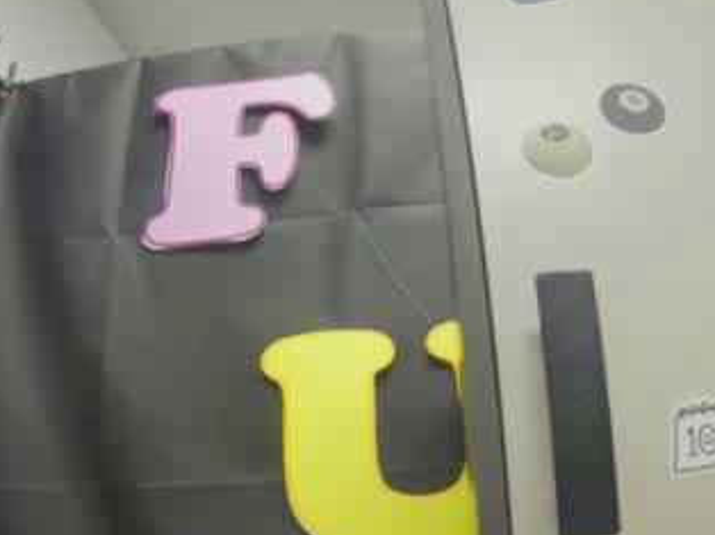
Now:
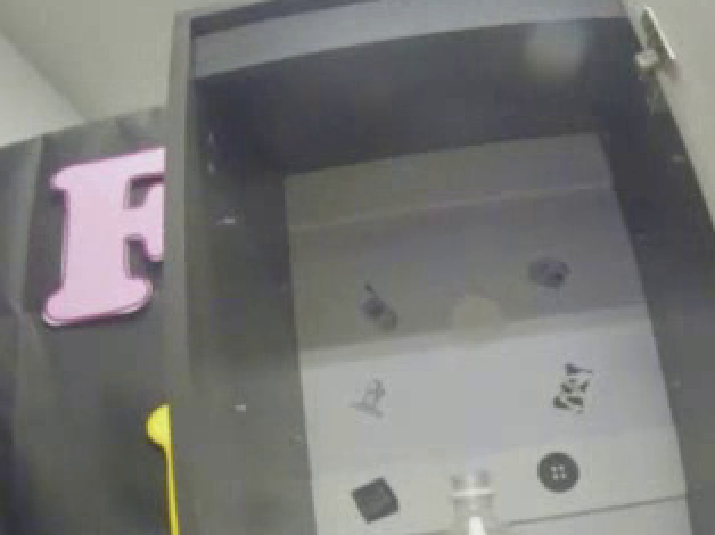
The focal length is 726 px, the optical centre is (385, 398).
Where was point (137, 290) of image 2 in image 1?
[250, 218]
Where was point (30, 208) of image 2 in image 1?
[128, 129]
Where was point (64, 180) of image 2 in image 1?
[171, 103]
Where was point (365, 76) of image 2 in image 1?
hidden
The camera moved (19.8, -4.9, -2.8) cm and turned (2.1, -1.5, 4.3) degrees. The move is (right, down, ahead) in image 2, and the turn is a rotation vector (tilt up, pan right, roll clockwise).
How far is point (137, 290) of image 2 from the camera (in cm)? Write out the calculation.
Same point in image 1: (250, 218)
Lens distortion: too large to triangulate
Estimated depth ~ 107.3 cm
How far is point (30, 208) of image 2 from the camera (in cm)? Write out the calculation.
Same point in image 1: (128, 129)
Lens distortion: too large to triangulate
Estimated depth ~ 114.7 cm
